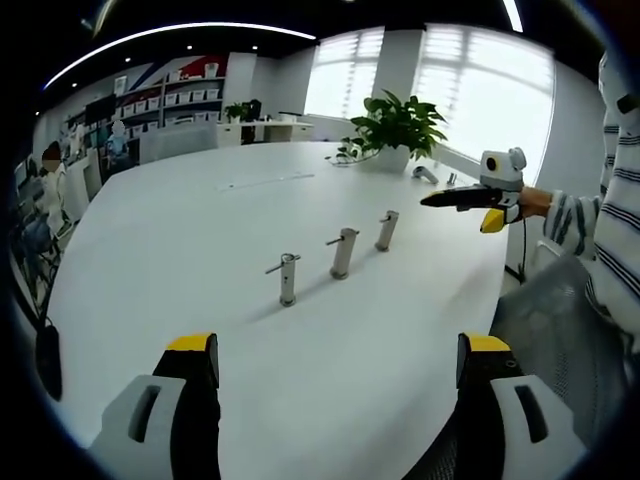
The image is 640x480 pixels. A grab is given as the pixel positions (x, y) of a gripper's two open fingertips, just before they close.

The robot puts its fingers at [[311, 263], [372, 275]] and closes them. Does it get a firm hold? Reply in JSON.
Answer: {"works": false, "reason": "slips"}

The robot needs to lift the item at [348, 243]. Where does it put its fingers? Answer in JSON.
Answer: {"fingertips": [[314, 249], [370, 258]]}

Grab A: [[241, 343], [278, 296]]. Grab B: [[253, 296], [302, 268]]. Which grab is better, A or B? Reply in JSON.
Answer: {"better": "B", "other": "misses"}

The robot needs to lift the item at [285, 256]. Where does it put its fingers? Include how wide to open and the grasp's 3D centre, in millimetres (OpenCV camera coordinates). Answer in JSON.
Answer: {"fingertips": [[270, 304], [297, 266]], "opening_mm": 60, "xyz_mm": [-48, 39, 207]}

